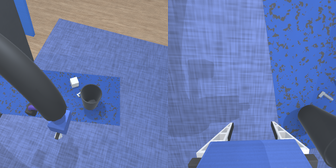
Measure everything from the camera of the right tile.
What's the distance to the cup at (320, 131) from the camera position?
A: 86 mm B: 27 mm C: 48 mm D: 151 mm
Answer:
D
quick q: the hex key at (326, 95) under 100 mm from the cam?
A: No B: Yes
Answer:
A
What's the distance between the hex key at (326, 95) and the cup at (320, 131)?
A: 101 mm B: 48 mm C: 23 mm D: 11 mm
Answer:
A
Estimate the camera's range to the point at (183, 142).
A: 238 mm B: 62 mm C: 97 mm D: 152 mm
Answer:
A
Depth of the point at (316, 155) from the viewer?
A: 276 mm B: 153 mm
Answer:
A
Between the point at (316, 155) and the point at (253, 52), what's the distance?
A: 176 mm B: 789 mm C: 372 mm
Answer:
C
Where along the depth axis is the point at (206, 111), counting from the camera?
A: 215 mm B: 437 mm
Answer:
A
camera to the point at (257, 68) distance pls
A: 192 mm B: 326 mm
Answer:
A
